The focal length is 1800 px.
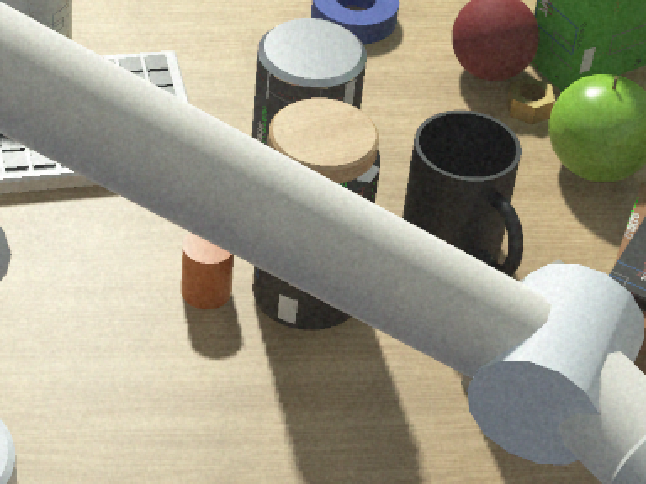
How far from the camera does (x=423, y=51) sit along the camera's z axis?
1.41m

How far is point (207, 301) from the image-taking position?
3.879 feet

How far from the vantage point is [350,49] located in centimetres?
122.1

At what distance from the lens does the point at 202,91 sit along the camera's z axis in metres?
1.35

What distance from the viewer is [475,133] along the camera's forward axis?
47.99 inches

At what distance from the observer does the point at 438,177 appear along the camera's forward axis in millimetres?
1166

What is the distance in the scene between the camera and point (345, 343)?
117.5 cm

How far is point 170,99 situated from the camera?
873 mm

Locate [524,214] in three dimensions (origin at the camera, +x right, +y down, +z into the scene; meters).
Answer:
(0.143, -0.020, 1.280)

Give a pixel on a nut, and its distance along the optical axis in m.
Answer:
[530, 99], 1.372 m

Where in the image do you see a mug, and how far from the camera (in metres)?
(463, 199), 1.171 metres
